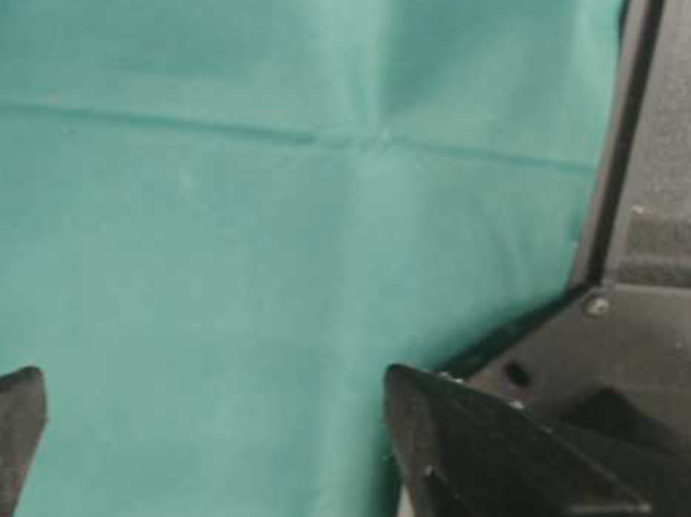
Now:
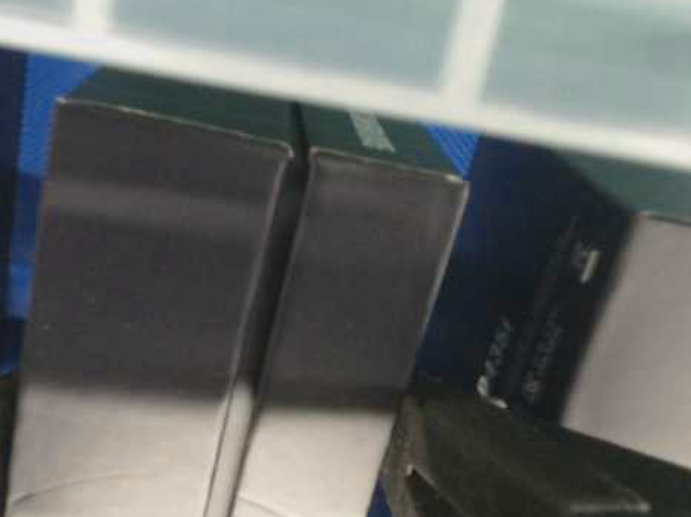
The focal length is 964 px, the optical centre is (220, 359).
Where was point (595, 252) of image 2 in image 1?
out of view
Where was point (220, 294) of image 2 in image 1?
out of view
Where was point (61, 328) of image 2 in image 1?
out of view
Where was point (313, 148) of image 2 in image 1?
out of view
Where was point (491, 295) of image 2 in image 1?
out of view
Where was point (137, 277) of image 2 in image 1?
out of view
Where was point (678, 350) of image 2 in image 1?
out of view
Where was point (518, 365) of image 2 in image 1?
out of view
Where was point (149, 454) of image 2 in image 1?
out of view
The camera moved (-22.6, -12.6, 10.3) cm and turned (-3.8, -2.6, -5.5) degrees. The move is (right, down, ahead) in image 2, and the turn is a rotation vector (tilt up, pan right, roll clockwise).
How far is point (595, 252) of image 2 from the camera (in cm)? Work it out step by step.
In image 1: out of view, so can't triangulate
Depth: about 13.3 cm
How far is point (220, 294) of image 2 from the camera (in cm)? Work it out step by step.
In image 1: out of view, so can't triangulate
Depth: about 12.9 cm
